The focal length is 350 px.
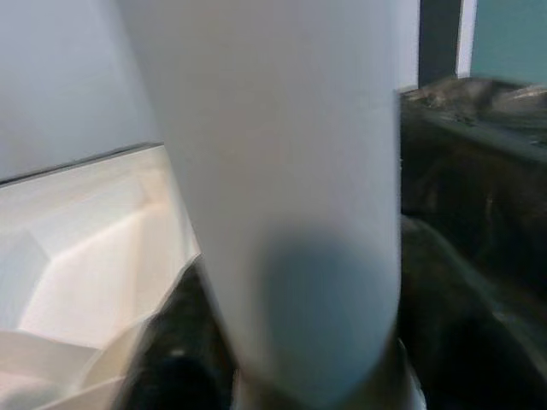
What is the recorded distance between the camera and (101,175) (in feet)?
1.08

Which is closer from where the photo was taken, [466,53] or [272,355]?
[272,355]

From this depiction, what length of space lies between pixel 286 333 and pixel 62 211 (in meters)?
0.31

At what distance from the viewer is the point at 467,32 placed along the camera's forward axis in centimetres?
57.0

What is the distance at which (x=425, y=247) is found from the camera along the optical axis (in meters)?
0.06

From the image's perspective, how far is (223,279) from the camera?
2.21 inches

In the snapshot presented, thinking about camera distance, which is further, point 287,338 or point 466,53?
point 466,53

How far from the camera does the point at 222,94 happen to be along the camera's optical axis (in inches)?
1.97

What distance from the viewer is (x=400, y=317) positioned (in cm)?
6.3

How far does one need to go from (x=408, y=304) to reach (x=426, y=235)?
0.046 ft

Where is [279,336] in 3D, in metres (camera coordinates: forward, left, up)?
(0.056, -0.001, -0.022)

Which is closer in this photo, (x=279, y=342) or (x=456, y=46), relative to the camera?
(x=279, y=342)

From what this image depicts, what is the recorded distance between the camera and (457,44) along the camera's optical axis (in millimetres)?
578

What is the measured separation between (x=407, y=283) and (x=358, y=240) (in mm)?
16

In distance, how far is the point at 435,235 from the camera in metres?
0.07

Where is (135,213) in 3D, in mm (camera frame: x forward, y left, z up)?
(309, 123, -11)

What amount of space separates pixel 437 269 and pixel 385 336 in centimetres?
1.5

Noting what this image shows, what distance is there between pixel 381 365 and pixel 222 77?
0.178 feet

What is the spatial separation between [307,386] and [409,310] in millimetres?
22

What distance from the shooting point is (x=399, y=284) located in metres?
0.06

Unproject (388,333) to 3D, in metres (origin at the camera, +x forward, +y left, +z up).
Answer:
(0.059, -0.020, -0.023)
